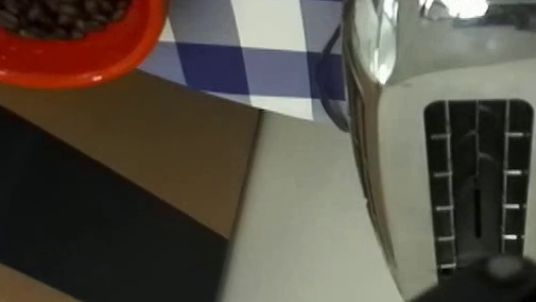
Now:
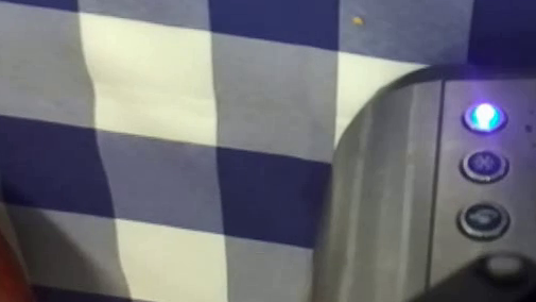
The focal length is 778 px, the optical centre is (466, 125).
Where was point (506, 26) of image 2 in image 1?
out of view
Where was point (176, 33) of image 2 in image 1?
out of view
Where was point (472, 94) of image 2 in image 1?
out of view
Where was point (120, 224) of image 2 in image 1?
out of view
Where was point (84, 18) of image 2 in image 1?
out of view
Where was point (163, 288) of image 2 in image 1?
out of view
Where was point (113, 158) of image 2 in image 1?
out of view
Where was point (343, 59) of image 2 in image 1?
out of view
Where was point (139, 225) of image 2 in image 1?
out of view
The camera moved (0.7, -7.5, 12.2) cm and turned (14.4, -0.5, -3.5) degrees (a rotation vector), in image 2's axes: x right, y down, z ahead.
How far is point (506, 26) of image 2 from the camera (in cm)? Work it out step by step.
Match in image 1: out of view, so can't triangulate
Depth ≈ 23.6 cm
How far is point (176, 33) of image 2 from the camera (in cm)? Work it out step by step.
Match in image 1: out of view, so can't triangulate
Depth ≈ 24.4 cm
